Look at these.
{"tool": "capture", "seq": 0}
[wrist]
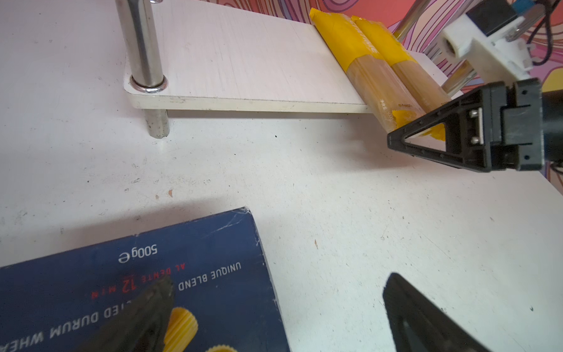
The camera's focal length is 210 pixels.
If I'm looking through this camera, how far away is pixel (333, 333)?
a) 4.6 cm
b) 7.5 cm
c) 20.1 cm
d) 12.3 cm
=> c
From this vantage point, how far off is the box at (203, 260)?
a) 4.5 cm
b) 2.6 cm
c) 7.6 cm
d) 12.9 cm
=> d
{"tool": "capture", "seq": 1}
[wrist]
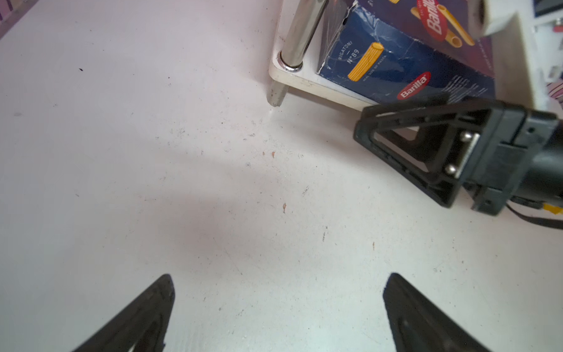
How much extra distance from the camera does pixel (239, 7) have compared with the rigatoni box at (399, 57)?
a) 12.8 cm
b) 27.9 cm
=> a
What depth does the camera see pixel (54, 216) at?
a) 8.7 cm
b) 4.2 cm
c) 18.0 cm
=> c
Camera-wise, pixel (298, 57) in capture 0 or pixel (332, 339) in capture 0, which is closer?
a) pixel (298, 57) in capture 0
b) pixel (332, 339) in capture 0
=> b
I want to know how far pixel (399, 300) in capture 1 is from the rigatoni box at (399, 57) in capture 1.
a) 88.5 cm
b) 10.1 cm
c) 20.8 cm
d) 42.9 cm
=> c
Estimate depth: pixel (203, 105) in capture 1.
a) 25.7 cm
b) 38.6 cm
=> a
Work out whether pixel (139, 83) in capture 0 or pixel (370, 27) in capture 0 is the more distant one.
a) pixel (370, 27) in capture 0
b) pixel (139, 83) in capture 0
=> a
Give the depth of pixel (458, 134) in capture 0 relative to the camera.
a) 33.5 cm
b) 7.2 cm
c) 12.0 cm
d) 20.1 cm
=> d
